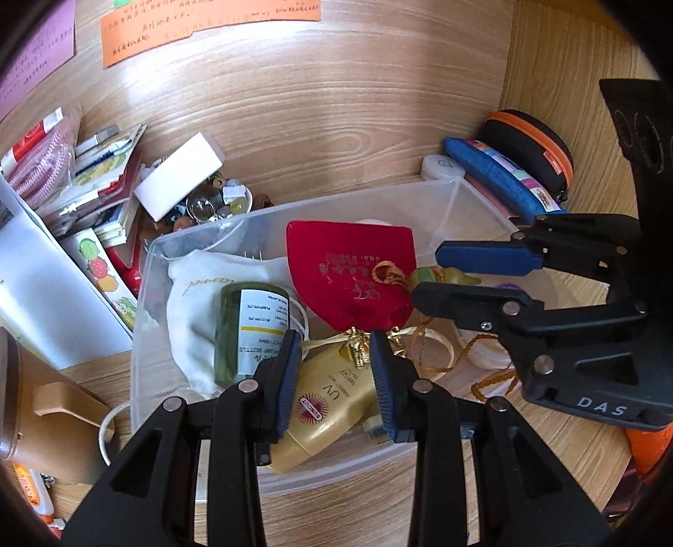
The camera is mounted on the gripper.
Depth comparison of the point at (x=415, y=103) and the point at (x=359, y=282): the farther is the point at (x=415, y=103).
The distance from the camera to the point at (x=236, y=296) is 12.1 cm.
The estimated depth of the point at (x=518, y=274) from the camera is 11.2 cm.
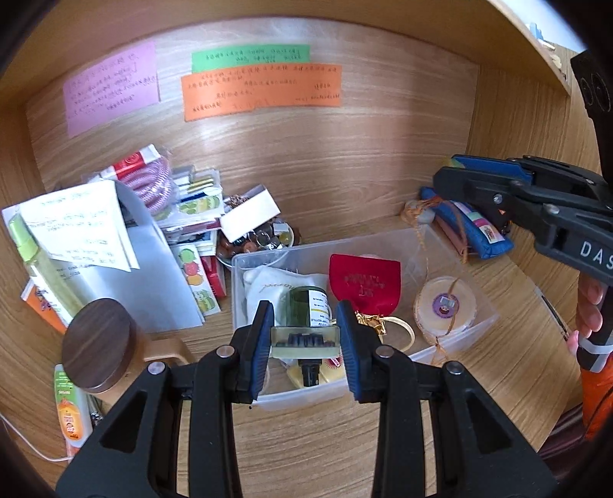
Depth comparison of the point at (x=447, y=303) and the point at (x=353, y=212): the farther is the point at (x=353, y=212).
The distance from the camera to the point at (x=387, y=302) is 22.2 cm.
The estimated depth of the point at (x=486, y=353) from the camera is 21.9 cm.
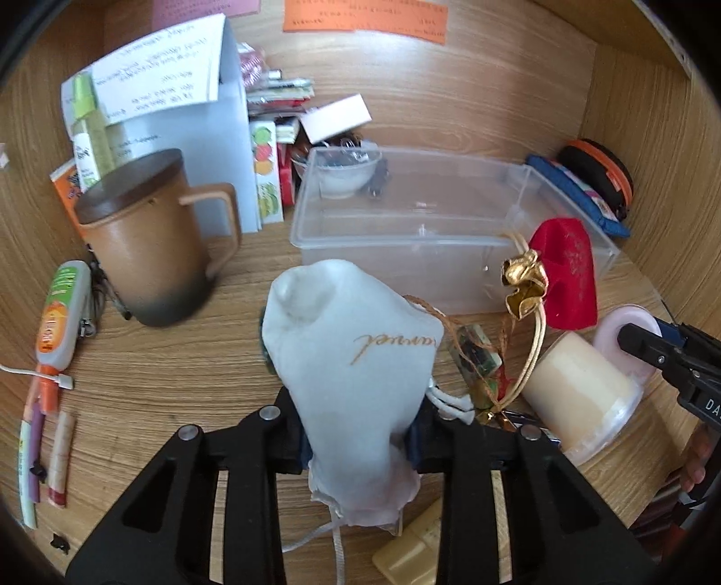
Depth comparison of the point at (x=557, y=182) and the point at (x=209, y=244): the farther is the point at (x=557, y=182).
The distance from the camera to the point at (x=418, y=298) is 18.3 cm.
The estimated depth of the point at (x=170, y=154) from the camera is 13.8 cm.
